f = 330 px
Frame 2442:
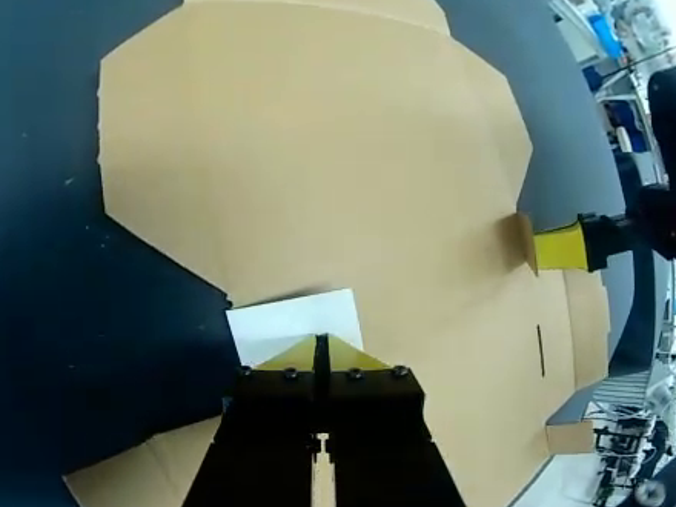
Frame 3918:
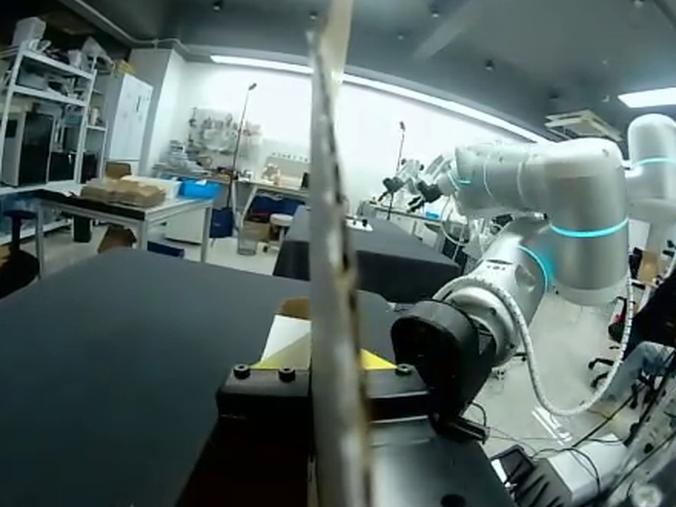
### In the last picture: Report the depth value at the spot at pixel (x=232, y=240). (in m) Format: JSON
{"result_m": 3.975}

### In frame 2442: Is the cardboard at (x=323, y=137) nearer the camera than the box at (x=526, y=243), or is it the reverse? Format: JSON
{"result": "cardboard"}

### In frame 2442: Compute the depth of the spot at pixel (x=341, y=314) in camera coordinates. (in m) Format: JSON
{"result_m": 0.128}

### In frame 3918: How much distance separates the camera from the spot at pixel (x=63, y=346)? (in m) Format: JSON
{"result_m": 0.290}

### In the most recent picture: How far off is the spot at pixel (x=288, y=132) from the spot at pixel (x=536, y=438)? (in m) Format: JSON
{"result_m": 4.727}

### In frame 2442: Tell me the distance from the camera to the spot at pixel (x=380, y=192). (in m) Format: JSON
{"result_m": 0.148}

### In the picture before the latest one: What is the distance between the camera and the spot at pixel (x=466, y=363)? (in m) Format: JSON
{"result_m": 0.166}

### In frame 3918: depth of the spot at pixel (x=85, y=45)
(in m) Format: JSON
{"result_m": 2.077}

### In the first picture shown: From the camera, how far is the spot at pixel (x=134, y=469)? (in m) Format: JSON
{"result_m": 0.086}

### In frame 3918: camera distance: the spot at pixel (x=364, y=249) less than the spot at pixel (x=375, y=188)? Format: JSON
{"result": true}

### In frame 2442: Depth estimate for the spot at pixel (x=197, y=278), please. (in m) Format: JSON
{"result_m": 0.108}

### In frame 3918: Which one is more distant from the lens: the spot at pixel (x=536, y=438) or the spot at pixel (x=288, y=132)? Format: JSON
{"result": "spot at pixel (x=288, y=132)"}

